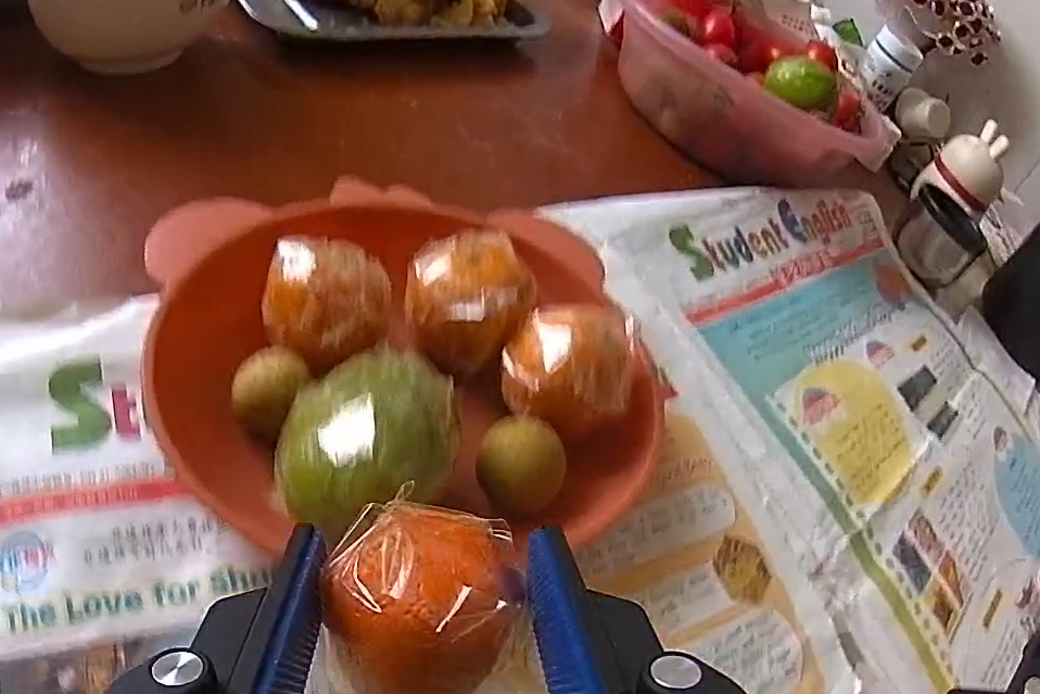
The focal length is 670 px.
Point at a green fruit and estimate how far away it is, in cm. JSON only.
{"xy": [366, 433], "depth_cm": 14.9}
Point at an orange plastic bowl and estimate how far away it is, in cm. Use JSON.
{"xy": [208, 252], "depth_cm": 19.6}
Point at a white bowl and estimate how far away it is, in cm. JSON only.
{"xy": [137, 32], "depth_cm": 26.0}
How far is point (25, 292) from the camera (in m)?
0.204
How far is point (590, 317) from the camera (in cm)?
19.8
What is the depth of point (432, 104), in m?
0.333
